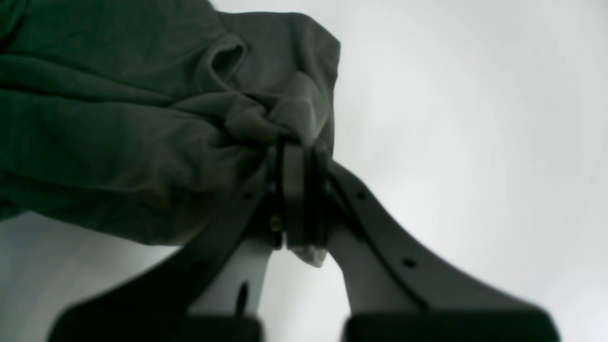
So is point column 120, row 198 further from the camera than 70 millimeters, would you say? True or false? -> true
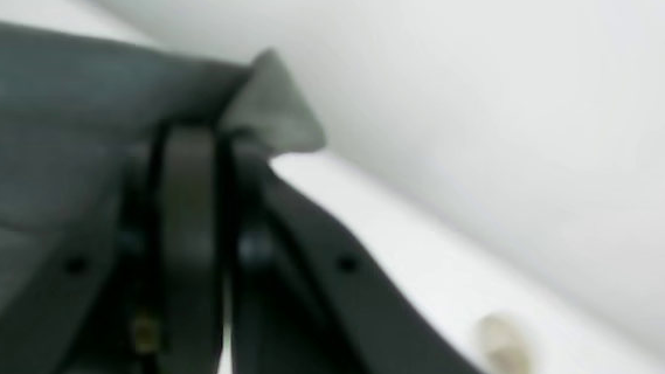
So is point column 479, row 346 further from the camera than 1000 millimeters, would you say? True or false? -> false
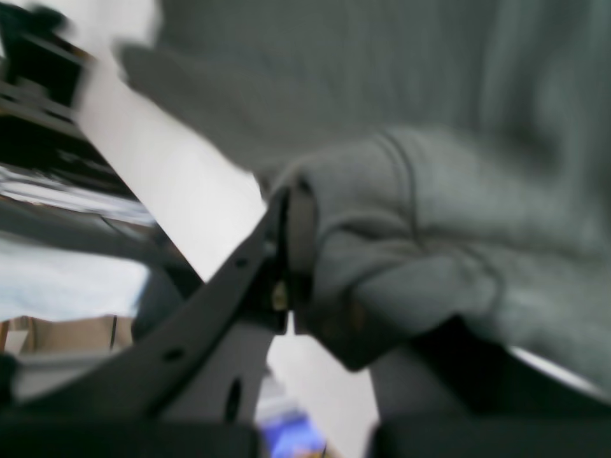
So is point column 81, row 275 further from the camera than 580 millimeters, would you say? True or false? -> true
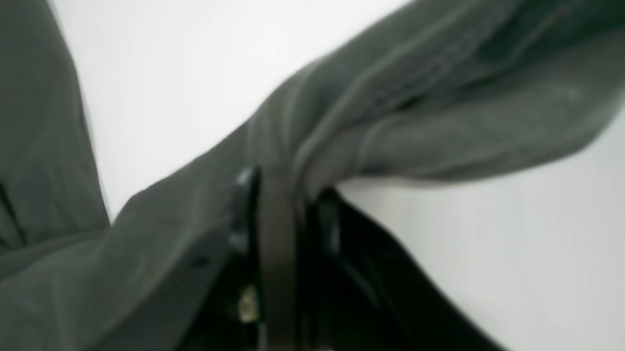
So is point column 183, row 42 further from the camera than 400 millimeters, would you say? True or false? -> false
